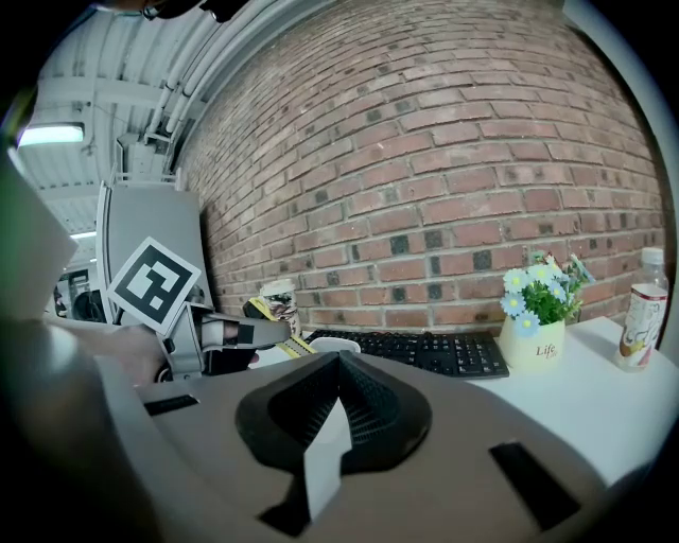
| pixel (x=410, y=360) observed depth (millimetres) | 248 |
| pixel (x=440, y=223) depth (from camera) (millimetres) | 303 |
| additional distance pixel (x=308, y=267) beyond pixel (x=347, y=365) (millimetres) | 394 |
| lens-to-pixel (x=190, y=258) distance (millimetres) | 662 |
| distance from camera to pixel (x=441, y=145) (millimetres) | 265 |
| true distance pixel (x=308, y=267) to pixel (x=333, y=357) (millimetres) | 403 |
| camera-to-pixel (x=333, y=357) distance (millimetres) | 94 |
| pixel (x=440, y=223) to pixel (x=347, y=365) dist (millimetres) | 342 |
